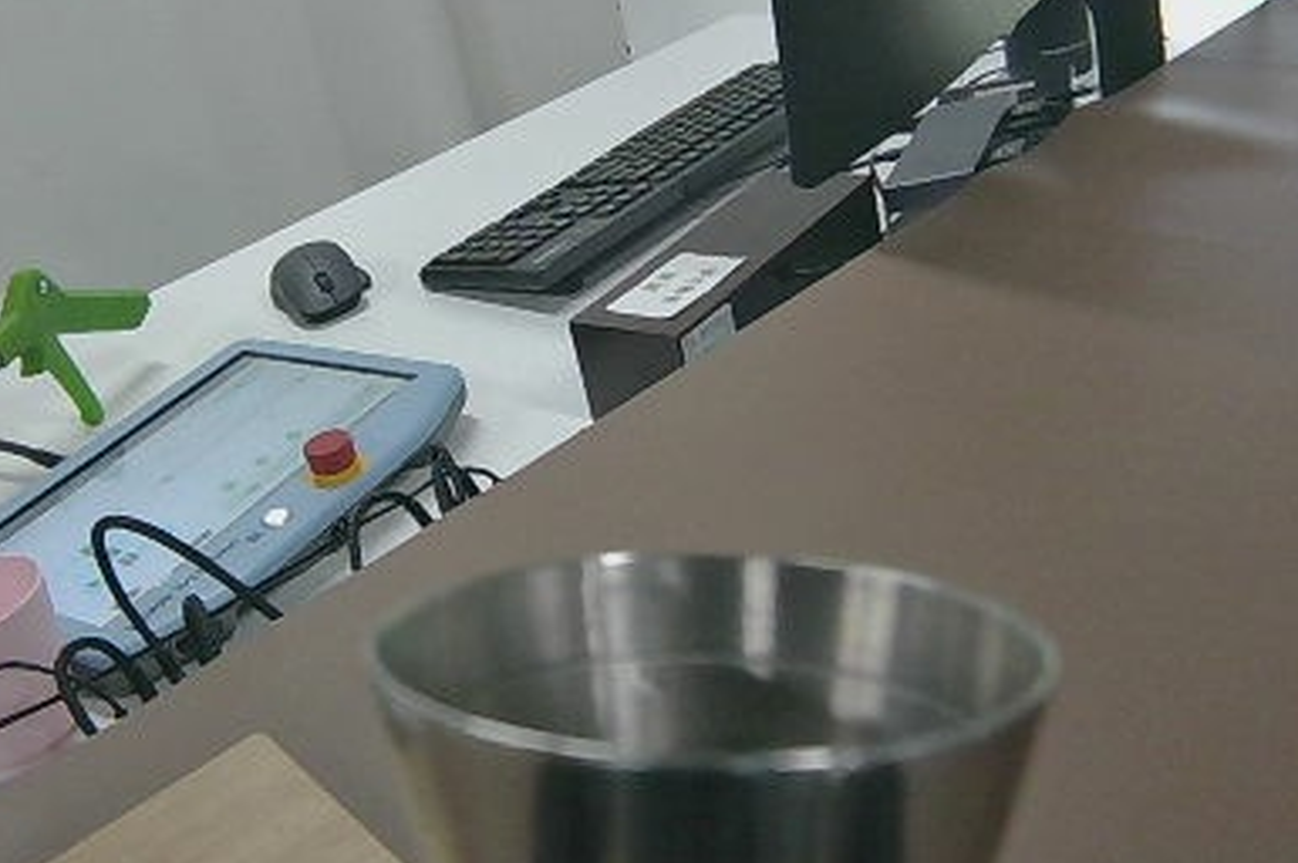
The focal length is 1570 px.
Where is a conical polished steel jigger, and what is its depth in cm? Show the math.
Position in the image: (709, 837)
Endpoints: (429, 847), (999, 847)
Size in the image = 999 - 429 = 570 px
Physical size ≈ 3.7 cm
Distance = focal length * physical size / size in the image = 1570 * 3.7 / 570 = 10.2 cm
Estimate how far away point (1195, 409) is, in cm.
62.2
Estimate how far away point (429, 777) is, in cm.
10.1
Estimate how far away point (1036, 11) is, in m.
1.20
